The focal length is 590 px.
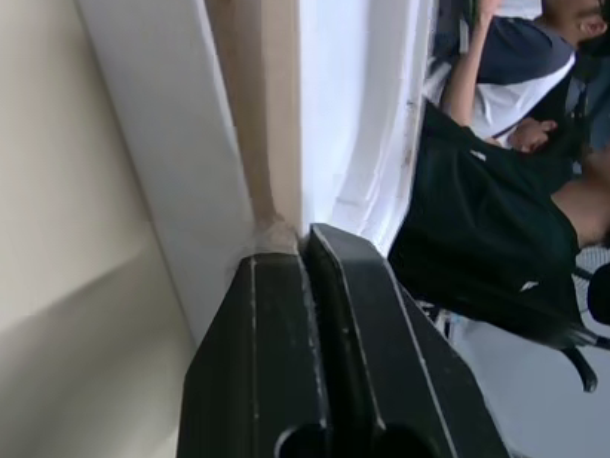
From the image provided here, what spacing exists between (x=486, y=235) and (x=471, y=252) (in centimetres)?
3.3

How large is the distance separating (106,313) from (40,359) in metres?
0.015

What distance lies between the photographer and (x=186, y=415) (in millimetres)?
62

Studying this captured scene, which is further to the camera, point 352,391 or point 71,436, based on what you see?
point 71,436

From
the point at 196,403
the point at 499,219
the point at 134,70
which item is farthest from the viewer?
the point at 499,219

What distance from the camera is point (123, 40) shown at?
84mm

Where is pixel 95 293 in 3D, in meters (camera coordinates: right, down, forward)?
(-0.036, 0.011, 0.097)

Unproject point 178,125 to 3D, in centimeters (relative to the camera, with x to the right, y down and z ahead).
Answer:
(-2.0, -1.6, 8.9)

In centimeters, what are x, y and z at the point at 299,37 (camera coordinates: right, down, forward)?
(-0.1, -2.6, 7.9)

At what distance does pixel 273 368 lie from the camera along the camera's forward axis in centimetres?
6.2

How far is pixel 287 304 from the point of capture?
0.229 feet

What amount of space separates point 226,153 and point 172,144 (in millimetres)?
10

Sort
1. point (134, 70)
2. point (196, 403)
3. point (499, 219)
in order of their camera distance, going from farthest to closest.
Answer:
point (499, 219), point (134, 70), point (196, 403)

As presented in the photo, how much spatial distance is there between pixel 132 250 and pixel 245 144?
3.2 cm

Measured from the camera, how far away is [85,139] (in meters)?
0.090

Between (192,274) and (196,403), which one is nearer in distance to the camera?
(196,403)

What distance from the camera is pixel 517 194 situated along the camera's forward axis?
951 mm

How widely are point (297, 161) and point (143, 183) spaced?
30 mm

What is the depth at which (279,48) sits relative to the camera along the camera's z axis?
3.12 inches

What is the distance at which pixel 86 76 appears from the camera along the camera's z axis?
8.8cm

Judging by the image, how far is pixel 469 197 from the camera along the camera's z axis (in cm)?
93.0

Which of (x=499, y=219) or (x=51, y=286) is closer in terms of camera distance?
(x=51, y=286)
